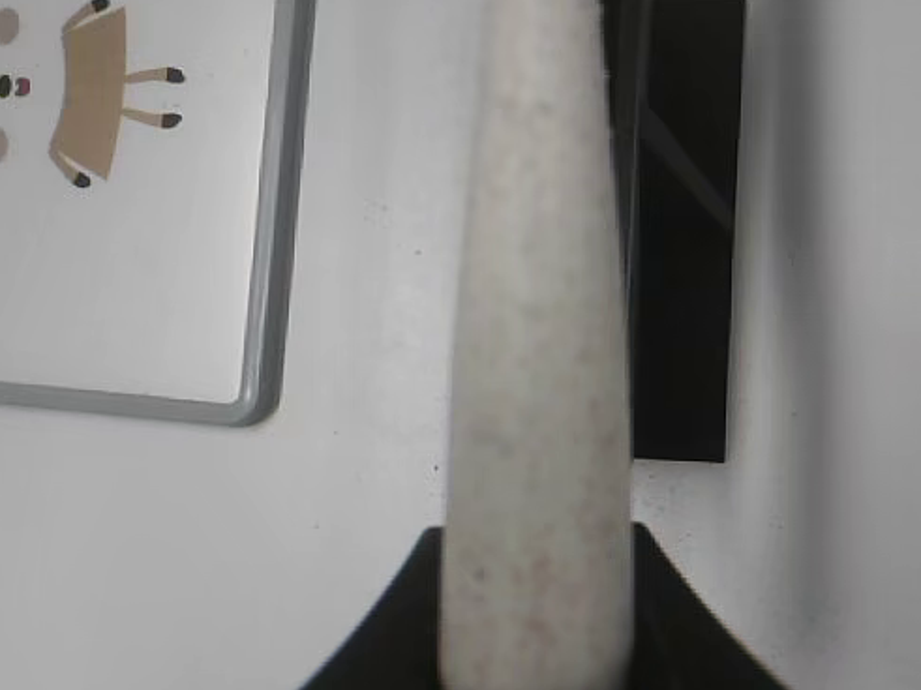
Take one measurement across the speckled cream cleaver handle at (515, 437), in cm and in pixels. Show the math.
Real size: about 1.7 cm
Endpoints: (452, 437), (627, 437)
Size in pixels = 627 - 452 = 175 px
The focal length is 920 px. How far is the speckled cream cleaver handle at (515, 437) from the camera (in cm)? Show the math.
Distance from the camera = focal length * real size / size in pixels = 920 * 1.7 / 175 = 8.9 cm
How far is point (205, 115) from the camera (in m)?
0.33
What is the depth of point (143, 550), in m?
0.34
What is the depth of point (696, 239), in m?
0.30
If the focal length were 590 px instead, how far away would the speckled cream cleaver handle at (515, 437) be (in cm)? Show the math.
Distance from the camera = focal length * real size / size in pixels = 590 * 1.7 / 175 = 5.7 cm
